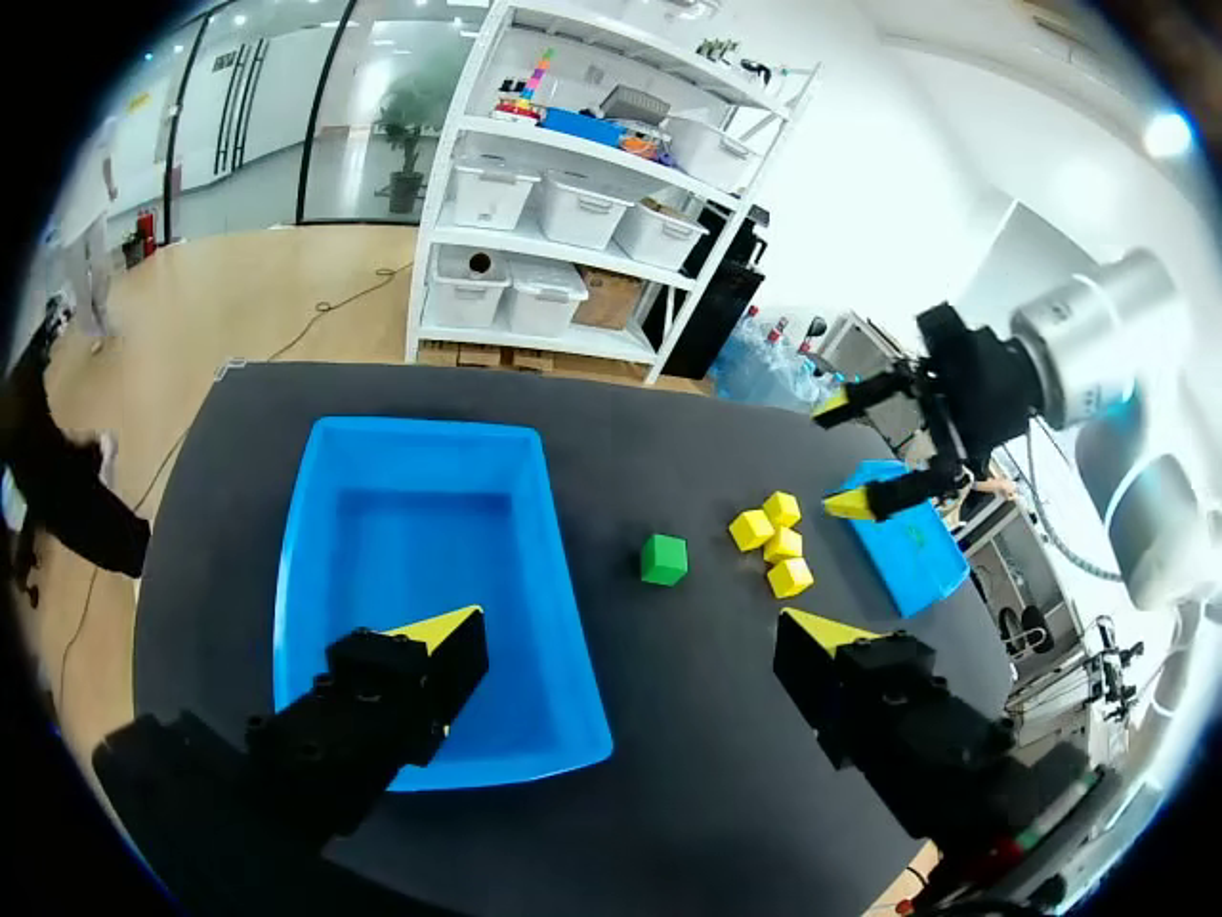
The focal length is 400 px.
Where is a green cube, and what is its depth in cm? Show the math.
Pixel: (663, 558)
Edge pixels: (664, 535), (664, 585)
Size in the image = 585 − 535 = 50 px
True size ≈ 4.2 cm
Depth = focal length × true size ÷ size in the image = 400 × 4.2 ÷ 50 = 33.6 cm
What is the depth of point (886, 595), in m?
0.448
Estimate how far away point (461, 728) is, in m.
0.195
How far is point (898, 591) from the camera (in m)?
0.434
